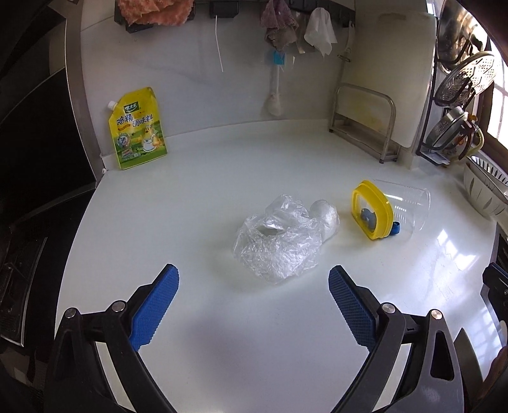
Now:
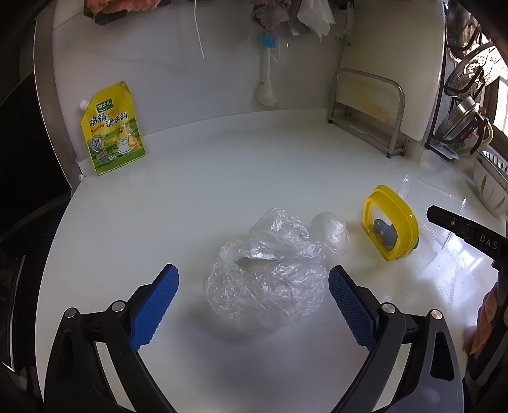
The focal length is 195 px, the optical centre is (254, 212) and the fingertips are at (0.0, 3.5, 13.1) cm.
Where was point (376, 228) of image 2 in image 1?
[362, 215]
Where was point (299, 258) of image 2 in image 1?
[301, 229]
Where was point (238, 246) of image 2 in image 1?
[258, 218]
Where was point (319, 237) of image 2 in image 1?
[316, 215]
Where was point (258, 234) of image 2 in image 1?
[271, 211]
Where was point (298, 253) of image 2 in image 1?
[300, 225]
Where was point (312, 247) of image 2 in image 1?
[310, 222]
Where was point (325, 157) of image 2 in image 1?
[324, 161]
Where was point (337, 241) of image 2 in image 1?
[329, 219]
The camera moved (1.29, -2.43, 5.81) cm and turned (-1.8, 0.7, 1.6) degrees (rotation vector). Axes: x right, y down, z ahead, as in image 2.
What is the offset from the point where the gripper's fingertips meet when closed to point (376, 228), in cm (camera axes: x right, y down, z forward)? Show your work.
Same point in image 1: (362, 215)
Lens distortion: too large to triangulate
Depth ≈ 18.0 cm
Right of the camera ≈ 13.2 cm
Down from the camera ≈ 1.8 cm
Offset = (right, down, depth) − fingertips = (13.2, 1.8, 18.0) − (0.0, 3.5, 13.1) = (13.2, -1.7, 4.9) cm
Between the fingers? no
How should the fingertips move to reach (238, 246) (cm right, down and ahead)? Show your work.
Same point in image 1: (258, 218)
Lens distortion: small
Corrected for the turn = (258, 218) rotated by (1.8, -0.7, -1.6) degrees = (256, 212)
Disparity in y = 212 − 246 = -34 px
Pixels from centre = 212 − 212 = 0 px
Depth = (focal length × move down − pixels from centre × move ahead) / disparity = (195 × (-2.43) − 0 × 5.81) / (-34) = (-473.85 − 0) / (-34) = -473.85 / (-34) = 13.9 cm
Right of the camera = (x − centre x) × depth / focal length = (238 − 254) × 13.9 / 195 = -1.1 cm
Down from the camera = (y − centre y) × depth / focal length = (246 − 212) × 13.9 / 195 = 2.4 cm
Offset = (right, down, depth) − fingertips = (-1.1, 2.4, 13.9) − (0.0, 3.5, 13.1) = (-1.1, -1.1, 0.8) cm
Between the fingers? maybe
